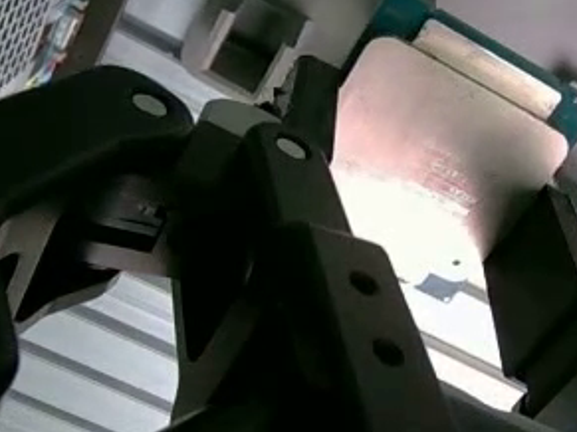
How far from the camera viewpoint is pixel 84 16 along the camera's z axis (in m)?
0.32

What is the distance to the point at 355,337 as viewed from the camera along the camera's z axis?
0.259 ft

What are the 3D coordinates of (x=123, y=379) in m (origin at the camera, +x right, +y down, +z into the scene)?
(-0.090, 0.091, 0.449)

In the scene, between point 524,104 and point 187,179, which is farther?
point 524,104

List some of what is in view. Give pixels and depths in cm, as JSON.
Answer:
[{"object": "cpu", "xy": [451, 125], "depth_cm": 14.2}]

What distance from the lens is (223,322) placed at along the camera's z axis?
0.334 ft

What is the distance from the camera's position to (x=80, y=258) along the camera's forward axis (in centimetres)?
10.9

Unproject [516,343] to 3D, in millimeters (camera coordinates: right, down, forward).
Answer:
(41, 23, 137)

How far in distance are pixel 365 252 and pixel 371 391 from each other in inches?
0.92

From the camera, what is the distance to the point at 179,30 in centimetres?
34.0

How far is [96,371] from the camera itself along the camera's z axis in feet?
1.47

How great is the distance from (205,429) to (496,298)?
0.294ft

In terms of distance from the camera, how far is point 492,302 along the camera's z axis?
15.0 cm

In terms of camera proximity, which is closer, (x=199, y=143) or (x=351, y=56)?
(x=199, y=143)

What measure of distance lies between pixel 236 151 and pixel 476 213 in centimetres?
5.8

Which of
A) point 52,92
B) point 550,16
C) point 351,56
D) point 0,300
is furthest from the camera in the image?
point 550,16

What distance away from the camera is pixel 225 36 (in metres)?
0.29

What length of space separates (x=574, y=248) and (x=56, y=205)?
0.09 meters
